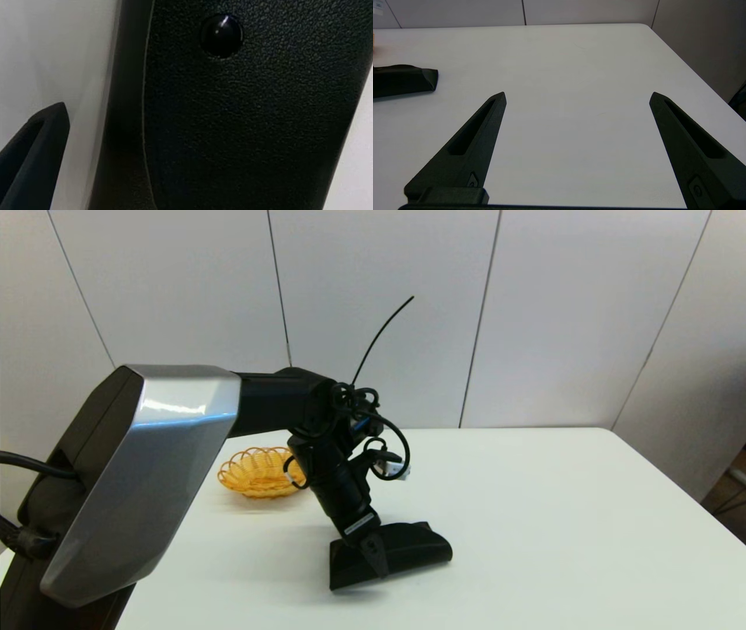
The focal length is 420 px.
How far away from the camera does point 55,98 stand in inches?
4.94

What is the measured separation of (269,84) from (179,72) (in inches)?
0.91

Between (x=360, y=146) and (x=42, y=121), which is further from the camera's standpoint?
(x=360, y=146)

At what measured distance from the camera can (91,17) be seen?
121mm

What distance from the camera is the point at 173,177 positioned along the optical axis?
0.105 meters

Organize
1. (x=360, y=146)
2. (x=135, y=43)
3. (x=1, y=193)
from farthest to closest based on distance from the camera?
(x=360, y=146) → (x=135, y=43) → (x=1, y=193)

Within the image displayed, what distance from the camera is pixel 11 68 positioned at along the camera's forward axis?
0.119 m

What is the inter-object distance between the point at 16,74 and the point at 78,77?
0.017 metres

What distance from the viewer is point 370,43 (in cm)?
10.7

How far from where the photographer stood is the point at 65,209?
5.49 inches

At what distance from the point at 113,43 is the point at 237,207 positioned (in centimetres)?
5.9

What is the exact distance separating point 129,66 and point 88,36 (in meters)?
0.017

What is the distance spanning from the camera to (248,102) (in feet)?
0.338

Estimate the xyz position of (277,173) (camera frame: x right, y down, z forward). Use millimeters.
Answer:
(25, 19, 112)

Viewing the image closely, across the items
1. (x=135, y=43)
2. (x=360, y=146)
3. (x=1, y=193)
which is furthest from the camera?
(x=360, y=146)

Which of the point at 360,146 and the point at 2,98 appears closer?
the point at 2,98

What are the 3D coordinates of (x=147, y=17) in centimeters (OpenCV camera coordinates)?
(-1.0, -2.2, 10.6)

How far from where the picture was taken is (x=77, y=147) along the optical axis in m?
0.133

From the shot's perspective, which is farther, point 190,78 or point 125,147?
point 125,147

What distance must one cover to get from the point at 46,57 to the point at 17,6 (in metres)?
0.015

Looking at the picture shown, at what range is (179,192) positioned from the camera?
10.7 centimetres

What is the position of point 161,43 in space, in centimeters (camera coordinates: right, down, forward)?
(-0.6, -1.3, 9.3)
